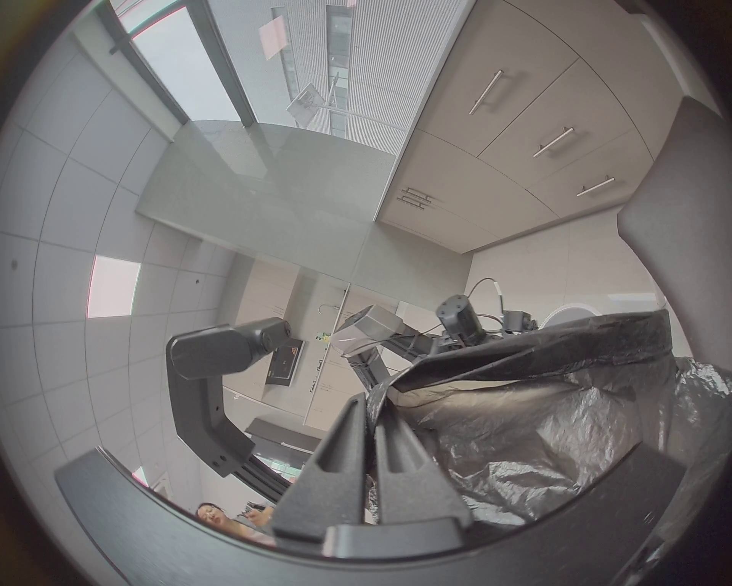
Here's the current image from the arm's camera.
Question: i need the depth for pixel column 296, row 308
In m, please. Just the number.
Answer: 3.03

Question: How far is pixel column 275, row 192 from me, looking through this camera, in m? Just the number.
Answer: 1.18

Question: What is the true 3D distance from pixel column 195, row 284 to pixel column 363, row 222, in m? Just the number.
Answer: 2.53

Question: How far is pixel column 195, row 284 from where the picture was taken, in m? Just the number.
Answer: 2.20

Question: does the camera sit more than 1.9 meters from pixel column 313, row 435
Answer: yes

